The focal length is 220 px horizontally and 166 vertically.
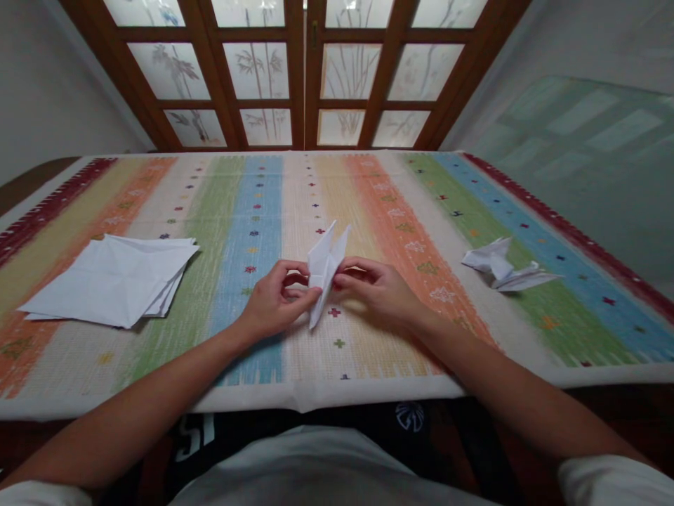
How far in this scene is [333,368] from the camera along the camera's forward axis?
308 millimetres

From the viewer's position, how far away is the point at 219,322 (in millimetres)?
325

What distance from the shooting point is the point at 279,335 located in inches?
12.78

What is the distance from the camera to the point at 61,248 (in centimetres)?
36.7

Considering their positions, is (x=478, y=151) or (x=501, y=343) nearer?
(x=501, y=343)

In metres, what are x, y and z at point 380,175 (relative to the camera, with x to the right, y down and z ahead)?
(0.123, -0.306, 0.688)

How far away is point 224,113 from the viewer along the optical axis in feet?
5.319

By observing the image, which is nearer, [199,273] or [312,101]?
[199,273]

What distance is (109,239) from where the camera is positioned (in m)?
0.383

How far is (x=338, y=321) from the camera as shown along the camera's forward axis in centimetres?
35.7

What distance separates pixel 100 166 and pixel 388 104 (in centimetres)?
202.0

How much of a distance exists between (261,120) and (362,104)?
0.821 metres

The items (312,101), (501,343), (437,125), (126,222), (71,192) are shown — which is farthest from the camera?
(437,125)

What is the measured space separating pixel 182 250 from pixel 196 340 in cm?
22.1

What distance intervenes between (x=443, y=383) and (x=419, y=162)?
0.790m

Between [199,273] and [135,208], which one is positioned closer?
[199,273]

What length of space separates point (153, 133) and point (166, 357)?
248.4 centimetres

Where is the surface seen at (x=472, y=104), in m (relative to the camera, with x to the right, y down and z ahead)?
(0.957, -1.425, 1.765)

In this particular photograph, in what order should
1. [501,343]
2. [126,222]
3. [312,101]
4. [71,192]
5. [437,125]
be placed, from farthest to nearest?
[437,125], [312,101], [71,192], [126,222], [501,343]

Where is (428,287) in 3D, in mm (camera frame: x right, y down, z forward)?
(162, 84, 429)

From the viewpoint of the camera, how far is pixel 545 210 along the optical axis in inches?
25.77

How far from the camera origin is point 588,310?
453 millimetres

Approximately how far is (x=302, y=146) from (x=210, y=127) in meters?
0.811
